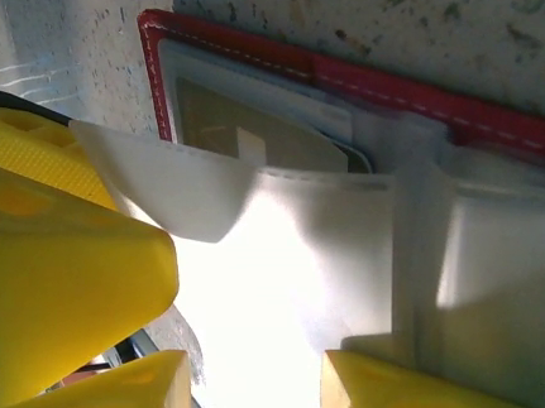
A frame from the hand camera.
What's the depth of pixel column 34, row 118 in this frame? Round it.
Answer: 12 centimeters
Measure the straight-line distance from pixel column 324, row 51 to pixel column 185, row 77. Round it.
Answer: 3 centimeters
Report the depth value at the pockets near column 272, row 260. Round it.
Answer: 10 centimeters
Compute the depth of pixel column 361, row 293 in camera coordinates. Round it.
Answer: 8 centimeters
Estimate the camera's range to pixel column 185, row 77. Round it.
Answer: 10 centimeters
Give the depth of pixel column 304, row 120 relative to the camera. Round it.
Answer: 8 centimeters
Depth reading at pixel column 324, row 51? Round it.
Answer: 8 centimeters
